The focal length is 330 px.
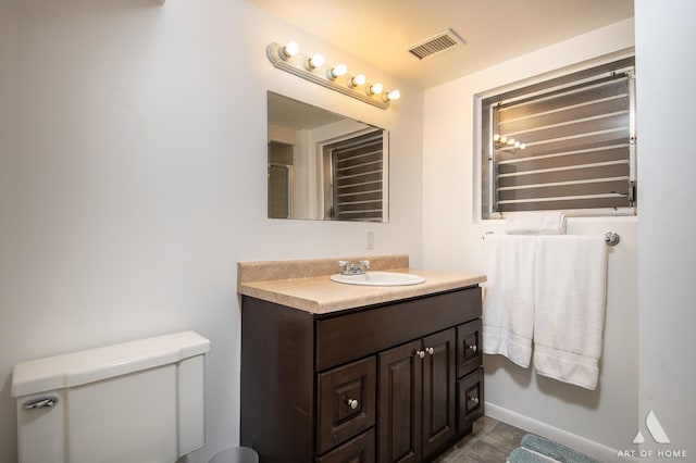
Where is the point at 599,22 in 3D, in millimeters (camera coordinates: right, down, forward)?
(1269, -1055, 1664)

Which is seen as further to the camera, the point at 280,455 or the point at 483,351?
the point at 483,351

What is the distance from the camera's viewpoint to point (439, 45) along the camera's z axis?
1864 millimetres

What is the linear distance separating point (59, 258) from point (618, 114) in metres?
2.54

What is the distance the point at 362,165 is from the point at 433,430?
1.46 meters

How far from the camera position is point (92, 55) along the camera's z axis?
1.14 metres

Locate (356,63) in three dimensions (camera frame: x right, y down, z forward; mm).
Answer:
(50, -1020, 2004)

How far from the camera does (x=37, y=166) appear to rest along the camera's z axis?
105 cm

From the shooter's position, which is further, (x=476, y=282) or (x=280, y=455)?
(x=476, y=282)

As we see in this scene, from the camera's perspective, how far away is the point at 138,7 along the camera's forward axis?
1.24 metres

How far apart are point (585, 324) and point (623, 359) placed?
232 millimetres

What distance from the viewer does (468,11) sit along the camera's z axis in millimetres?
1579

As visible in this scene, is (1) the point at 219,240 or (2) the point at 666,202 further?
(1) the point at 219,240

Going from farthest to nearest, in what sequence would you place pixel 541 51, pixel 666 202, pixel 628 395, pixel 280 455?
pixel 541 51, pixel 628 395, pixel 280 455, pixel 666 202

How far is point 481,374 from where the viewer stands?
6.11 feet

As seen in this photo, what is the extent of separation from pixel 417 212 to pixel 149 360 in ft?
6.07

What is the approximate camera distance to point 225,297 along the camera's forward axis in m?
1.47

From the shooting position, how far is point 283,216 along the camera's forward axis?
1660 mm

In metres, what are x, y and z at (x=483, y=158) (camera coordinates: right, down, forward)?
(0.90, -0.49, 2.20)

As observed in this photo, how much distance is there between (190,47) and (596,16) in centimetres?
191

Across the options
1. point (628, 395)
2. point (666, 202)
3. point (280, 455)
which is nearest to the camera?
point (666, 202)

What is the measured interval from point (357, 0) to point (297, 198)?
3.15 ft

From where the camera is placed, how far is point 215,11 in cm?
145
